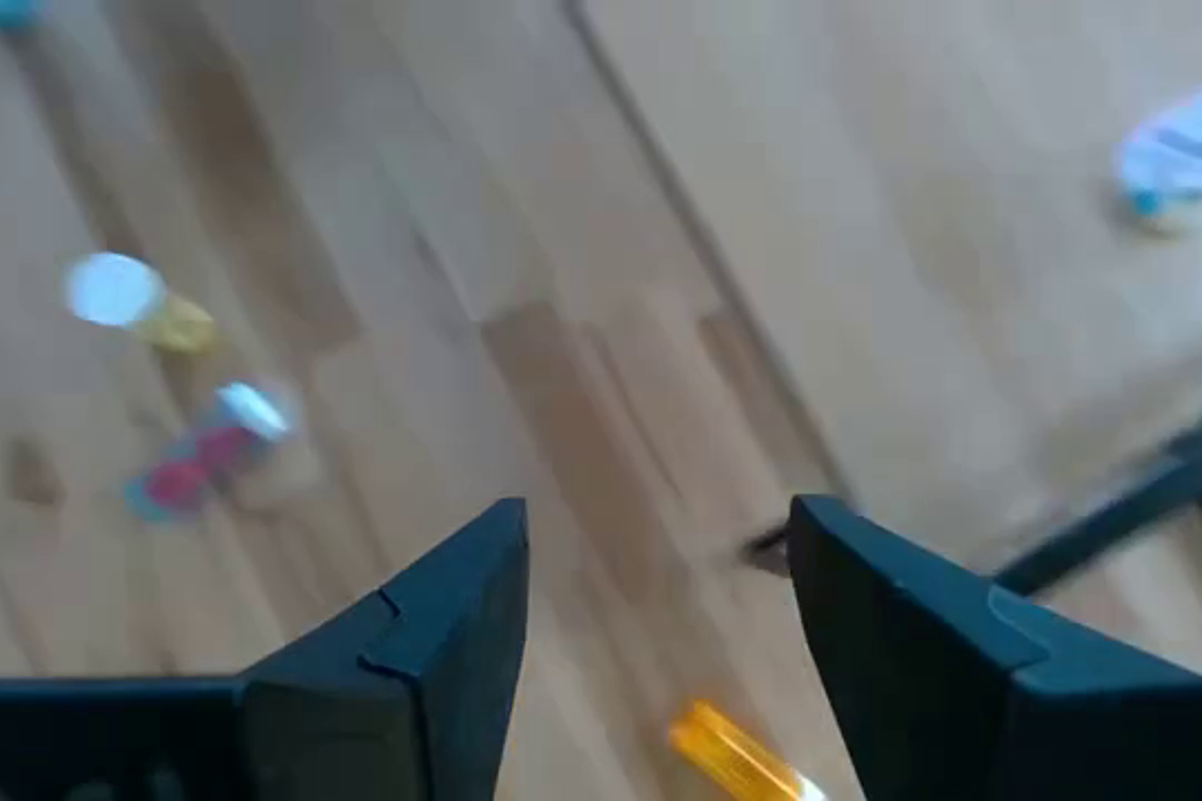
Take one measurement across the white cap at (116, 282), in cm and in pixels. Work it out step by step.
True span ≈ 2.5 cm
Edges: (106, 323), (123, 256)
Apparent span = √((123 − 106)² + (323 − 256)²) = 69 px
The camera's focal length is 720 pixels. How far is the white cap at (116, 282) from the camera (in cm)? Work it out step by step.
Distance = focal length × true span / apparent span = 720 × 2.5 / 69 = 26.1 cm
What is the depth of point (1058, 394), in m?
0.204
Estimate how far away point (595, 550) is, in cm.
32.3
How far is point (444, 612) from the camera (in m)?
0.069
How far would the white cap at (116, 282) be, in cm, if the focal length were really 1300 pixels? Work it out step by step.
Distance = focal length × true span / apparent span = 1300 × 2.5 / 69 = 47.1 cm
